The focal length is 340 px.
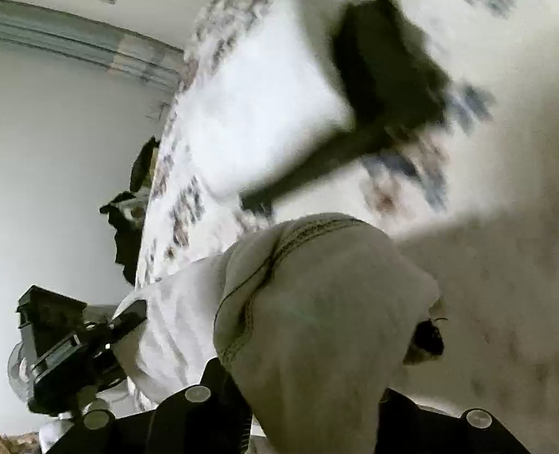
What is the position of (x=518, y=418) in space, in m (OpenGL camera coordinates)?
(0.191, -0.151, -0.185)

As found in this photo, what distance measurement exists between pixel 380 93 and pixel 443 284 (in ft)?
0.651

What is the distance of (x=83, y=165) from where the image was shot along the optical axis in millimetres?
1957

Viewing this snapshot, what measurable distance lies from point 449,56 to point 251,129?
24.9cm

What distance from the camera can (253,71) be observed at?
380 mm

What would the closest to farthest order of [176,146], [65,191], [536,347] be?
[536,347], [176,146], [65,191]

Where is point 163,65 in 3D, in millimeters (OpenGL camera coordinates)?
(-808, 1123, -2050)

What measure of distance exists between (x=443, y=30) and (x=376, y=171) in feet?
0.667

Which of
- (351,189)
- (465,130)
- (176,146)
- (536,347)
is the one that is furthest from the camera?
(176,146)

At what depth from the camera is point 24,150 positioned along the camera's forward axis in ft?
5.562

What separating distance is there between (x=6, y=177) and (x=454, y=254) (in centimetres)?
238.5

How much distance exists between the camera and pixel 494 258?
0.246 meters

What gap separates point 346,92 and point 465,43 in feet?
0.512

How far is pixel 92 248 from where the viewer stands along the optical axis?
201.2 cm

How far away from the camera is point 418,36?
1.159ft

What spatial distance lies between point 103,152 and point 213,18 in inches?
50.13

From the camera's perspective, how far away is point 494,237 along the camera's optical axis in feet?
0.819

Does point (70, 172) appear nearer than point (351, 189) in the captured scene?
No

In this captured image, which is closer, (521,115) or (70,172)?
(521,115)

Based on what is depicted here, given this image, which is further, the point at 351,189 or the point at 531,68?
the point at 351,189

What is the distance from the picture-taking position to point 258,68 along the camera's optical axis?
375 millimetres

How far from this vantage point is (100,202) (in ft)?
6.700

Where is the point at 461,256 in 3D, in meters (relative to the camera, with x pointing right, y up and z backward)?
(0.165, -0.026, -0.272)
